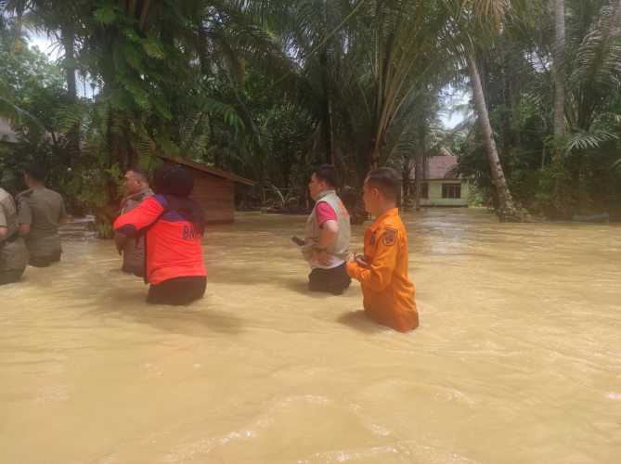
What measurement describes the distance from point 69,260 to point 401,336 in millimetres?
5410

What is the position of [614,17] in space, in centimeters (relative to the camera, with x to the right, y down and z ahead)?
(871, -614, 1345)

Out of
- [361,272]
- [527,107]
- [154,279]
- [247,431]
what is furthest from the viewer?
[527,107]

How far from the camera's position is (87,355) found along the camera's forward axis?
8.55 ft

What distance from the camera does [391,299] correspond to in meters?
3.30

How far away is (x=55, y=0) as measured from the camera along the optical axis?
26.9 feet

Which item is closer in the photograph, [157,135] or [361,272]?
[361,272]

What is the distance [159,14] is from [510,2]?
6555mm

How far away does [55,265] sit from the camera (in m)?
6.24

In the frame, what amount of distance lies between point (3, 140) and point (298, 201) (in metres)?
12.3

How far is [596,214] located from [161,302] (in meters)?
16.3

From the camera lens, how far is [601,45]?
1384 centimetres

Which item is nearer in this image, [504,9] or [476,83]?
[504,9]

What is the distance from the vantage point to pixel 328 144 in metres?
14.5

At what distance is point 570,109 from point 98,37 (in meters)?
15.3

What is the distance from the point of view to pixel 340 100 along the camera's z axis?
14281 millimetres

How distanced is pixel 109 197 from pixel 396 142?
11.1 meters

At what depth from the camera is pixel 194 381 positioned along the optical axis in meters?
2.28

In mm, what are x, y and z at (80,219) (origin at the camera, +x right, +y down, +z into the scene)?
(-7451, -406, 15219)

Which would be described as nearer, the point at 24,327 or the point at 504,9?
the point at 24,327

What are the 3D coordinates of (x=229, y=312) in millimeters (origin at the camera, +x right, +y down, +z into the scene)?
(-650, 647, 3787)

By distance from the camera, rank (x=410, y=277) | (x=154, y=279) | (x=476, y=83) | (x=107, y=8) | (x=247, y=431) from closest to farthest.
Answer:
(x=247, y=431)
(x=154, y=279)
(x=410, y=277)
(x=107, y=8)
(x=476, y=83)

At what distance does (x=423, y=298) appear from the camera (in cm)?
452
